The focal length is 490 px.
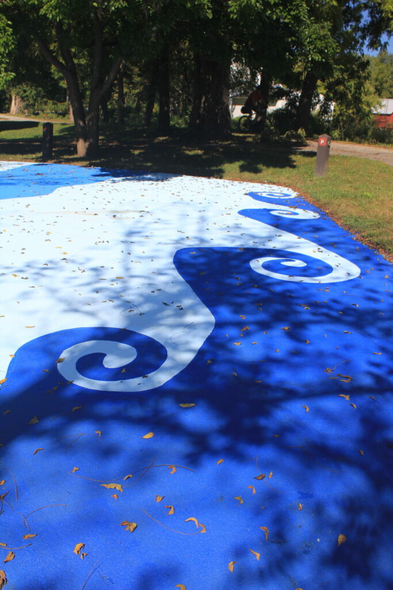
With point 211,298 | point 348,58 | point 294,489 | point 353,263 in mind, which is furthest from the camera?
point 348,58

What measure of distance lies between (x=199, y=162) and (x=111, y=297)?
13827 millimetres

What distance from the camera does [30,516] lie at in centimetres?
260

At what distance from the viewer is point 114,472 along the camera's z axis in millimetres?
2926

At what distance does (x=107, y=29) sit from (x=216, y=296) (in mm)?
12716

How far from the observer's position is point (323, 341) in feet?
15.4

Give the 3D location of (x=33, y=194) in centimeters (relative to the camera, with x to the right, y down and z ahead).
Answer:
(-394, -243, 1189)

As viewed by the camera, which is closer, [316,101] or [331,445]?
[331,445]

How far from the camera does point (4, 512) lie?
261cm

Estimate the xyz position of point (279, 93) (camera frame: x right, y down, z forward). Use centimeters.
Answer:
(483, -1163, 2841)

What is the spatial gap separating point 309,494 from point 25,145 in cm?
2512

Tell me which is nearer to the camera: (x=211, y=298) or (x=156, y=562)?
(x=156, y=562)

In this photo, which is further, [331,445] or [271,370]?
[271,370]

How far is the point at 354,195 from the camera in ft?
41.6

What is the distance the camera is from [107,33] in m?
17.0

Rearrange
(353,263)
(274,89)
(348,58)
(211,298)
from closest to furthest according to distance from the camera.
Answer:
(211,298)
(353,263)
(348,58)
(274,89)

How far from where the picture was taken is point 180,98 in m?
42.8

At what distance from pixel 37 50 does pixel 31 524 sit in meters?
23.9

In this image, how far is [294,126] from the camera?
81.8 feet

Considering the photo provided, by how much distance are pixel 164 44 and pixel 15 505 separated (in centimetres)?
2086

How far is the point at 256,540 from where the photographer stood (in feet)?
8.26

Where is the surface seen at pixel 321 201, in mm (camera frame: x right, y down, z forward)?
(3089, -2302, 12094)

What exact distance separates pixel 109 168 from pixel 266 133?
8.43 m
